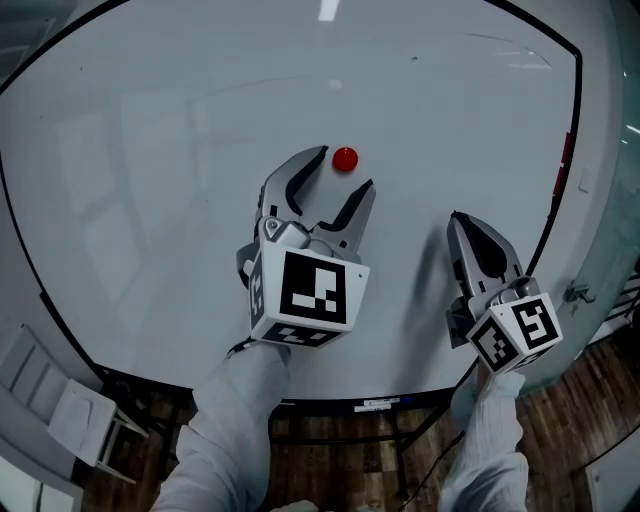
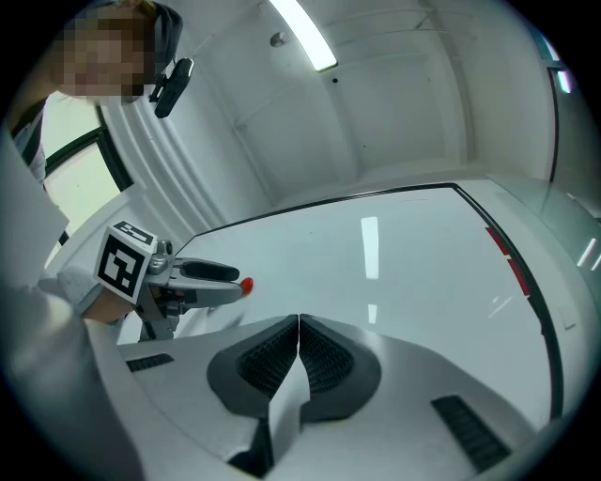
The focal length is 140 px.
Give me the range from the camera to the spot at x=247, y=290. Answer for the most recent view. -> 227 mm
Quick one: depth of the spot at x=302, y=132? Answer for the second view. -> 1596 mm
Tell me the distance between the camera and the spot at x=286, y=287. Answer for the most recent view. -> 209 mm
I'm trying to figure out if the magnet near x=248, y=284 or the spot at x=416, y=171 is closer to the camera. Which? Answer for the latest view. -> The magnet near x=248, y=284
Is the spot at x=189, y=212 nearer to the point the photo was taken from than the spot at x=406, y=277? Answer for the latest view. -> No
